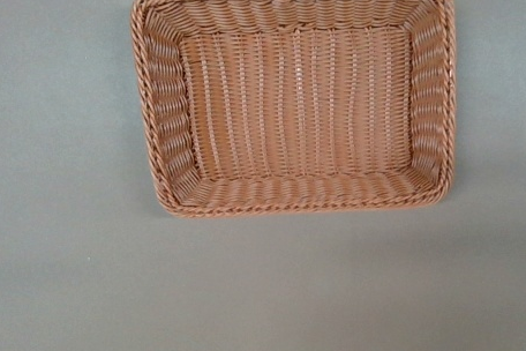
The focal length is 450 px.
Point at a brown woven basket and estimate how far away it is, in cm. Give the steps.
Location: (303, 95)
Edges: (141, 102), (455, 89)
Apparent span = √((455 - 141)² + (102 - 89)²) = 314 px
Actual span ≈ 34.7 cm
Distance = focal length × actual span / apparent span = 450 × 34.7 / 314 = 49.7 cm
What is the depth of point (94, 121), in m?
0.545
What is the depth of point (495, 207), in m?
0.596
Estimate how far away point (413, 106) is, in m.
0.555
